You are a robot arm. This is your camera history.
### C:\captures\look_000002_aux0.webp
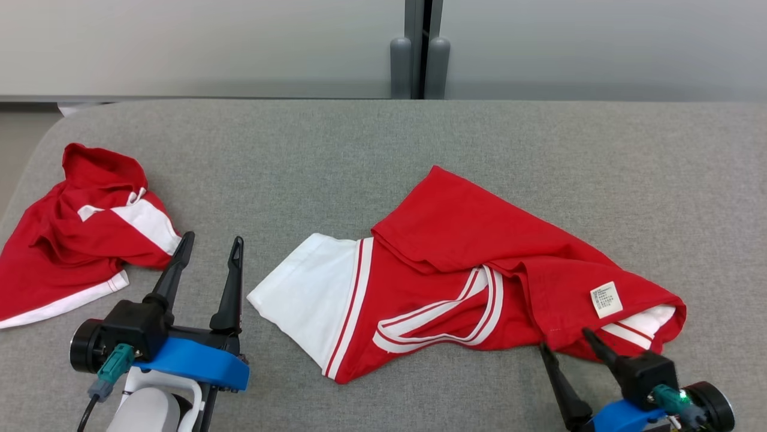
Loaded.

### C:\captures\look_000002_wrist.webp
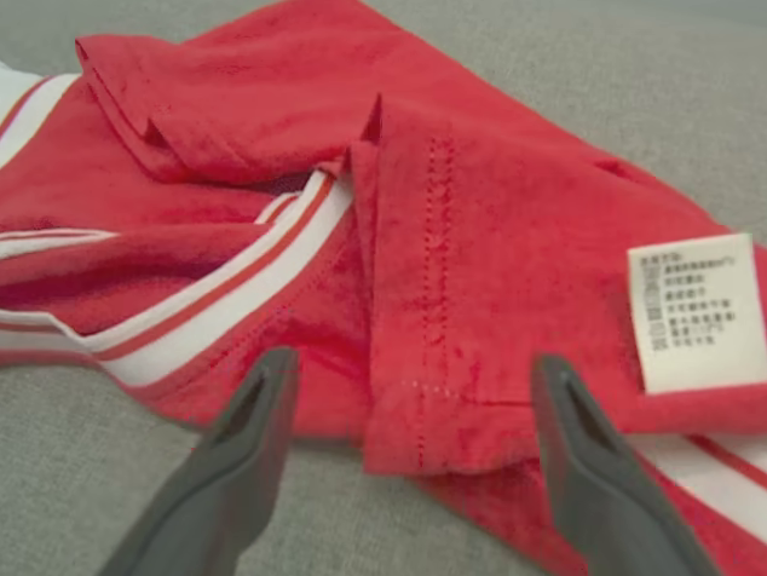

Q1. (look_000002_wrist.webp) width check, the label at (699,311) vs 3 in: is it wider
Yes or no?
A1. No

